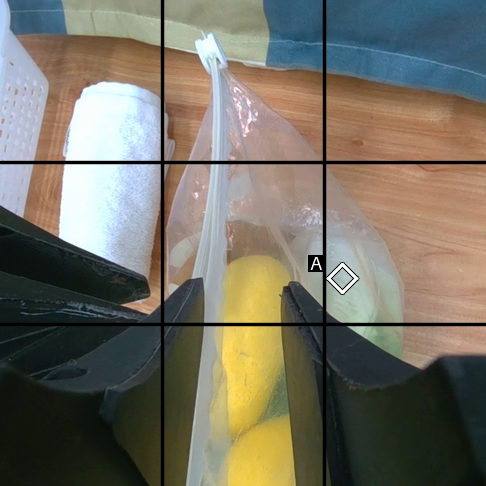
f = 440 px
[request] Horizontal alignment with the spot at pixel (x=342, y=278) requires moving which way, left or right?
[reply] right
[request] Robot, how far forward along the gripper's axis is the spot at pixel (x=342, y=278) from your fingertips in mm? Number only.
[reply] 79
